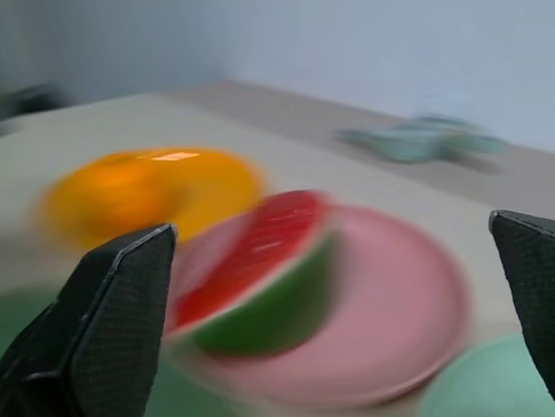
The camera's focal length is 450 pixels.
The camera sees the surface at (213, 264) at a depth of twelve inches.
The estimated distance from the surface at (444, 276) to the surface at (213, 264) is six inches.
In this image, the depth of the surface at (191, 163) is roughly nineteen inches.
From the viewpoint of this photo, the surface at (248, 297) is nine inches away.
The surface at (346, 336) lies at roughly eleven inches from the camera.
distance from the surface at (460, 352) to the surface at (248, 297) is roughly five inches
